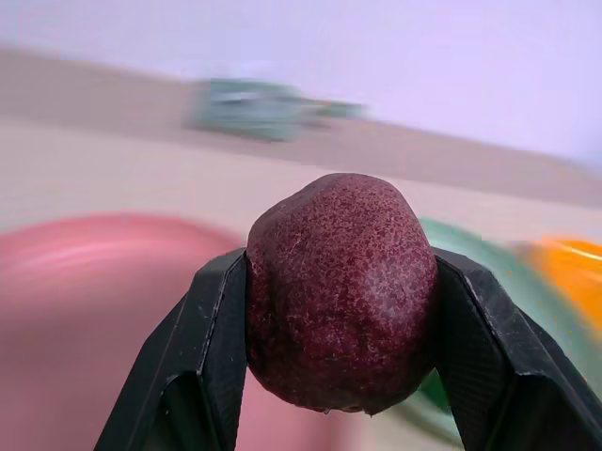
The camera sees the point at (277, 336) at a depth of 8.0 centimetres.
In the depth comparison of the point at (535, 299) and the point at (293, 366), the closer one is the point at (293, 366).
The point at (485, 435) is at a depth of 6.5 centimetres.
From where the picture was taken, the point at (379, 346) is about 7.4 centimetres away.
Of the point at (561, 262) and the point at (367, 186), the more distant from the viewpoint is the point at (561, 262).
